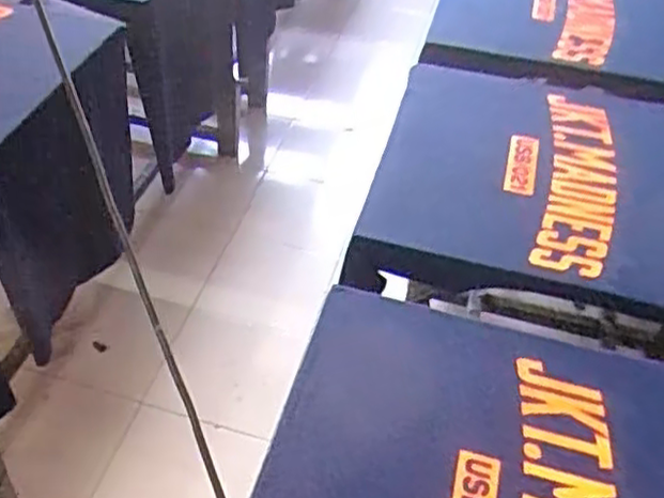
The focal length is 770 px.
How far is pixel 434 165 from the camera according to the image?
0.954 m

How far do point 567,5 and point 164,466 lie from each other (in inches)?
46.91

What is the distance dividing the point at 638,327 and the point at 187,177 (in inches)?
68.62

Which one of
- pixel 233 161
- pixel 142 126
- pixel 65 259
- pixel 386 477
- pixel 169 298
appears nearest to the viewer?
pixel 386 477

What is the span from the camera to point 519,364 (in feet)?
2.374

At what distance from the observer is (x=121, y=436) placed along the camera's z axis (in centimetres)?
176.0

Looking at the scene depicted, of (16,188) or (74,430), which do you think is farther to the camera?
(74,430)

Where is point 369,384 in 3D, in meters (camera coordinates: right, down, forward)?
(0.032, 0.120, 0.680)

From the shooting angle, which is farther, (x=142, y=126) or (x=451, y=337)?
(x=142, y=126)

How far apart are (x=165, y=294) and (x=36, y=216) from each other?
96.5 cm

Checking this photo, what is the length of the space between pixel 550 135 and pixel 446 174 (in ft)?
0.598

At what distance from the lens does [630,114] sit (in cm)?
115.6

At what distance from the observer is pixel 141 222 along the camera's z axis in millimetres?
2475

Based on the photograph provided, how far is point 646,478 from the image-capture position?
654mm

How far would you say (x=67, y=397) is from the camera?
1750 millimetres

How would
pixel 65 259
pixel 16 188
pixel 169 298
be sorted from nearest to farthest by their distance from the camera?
pixel 16 188 < pixel 65 259 < pixel 169 298

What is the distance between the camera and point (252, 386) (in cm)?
180.8

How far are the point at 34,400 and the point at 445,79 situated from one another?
1.242 meters

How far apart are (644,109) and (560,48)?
0.496ft

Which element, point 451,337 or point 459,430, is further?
point 451,337

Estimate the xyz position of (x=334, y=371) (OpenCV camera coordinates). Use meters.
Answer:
(0.001, 0.110, 0.685)

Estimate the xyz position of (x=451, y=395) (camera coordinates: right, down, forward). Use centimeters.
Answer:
(10.4, 13.0, 68.8)

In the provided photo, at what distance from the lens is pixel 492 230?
884mm
